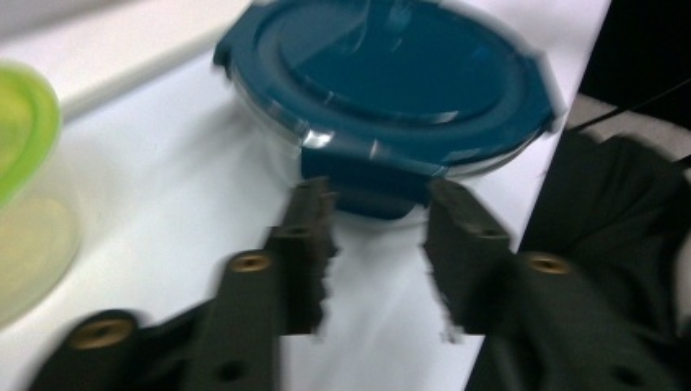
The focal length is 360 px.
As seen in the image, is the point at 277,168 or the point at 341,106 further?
the point at 277,168

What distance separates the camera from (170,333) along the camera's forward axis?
0.201ft

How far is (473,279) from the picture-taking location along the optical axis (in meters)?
0.07

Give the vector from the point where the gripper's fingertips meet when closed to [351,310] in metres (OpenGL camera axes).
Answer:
(-0.007, -0.043, -0.042)

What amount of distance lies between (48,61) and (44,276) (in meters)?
0.15

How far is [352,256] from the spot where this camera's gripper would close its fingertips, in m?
0.06

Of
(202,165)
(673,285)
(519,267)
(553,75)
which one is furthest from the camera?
(553,75)

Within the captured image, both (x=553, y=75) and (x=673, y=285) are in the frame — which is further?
(x=553, y=75)

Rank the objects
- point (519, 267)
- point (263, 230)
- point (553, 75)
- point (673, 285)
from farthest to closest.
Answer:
point (553, 75), point (673, 285), point (263, 230), point (519, 267)

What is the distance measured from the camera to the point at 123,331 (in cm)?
5.5

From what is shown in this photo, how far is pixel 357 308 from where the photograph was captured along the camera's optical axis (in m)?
0.16

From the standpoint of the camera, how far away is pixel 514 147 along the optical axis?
0.14 metres

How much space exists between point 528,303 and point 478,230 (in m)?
0.02

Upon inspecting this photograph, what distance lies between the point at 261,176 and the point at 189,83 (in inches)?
3.96

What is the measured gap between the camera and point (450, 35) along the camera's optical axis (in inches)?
6.91

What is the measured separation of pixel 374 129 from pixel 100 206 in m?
0.15

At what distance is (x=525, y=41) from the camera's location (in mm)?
344

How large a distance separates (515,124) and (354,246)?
0.298 feet

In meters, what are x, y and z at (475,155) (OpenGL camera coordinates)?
(0.042, 0.013, -0.115)

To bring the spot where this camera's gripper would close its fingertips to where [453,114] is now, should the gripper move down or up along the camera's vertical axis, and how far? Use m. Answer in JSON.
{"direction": "up", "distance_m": 0.037}

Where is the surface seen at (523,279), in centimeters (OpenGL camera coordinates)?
(3.2, -1.5, -6.4)

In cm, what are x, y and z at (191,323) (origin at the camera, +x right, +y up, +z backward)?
(-2.8, -2.3, -6.4)

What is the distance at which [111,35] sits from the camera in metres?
0.25

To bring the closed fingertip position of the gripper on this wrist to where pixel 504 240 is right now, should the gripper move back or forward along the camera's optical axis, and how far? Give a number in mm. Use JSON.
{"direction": "back", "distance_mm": 43}

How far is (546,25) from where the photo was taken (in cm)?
37.4

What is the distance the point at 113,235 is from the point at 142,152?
0.183 ft

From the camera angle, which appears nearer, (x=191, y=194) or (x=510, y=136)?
(x=510, y=136)
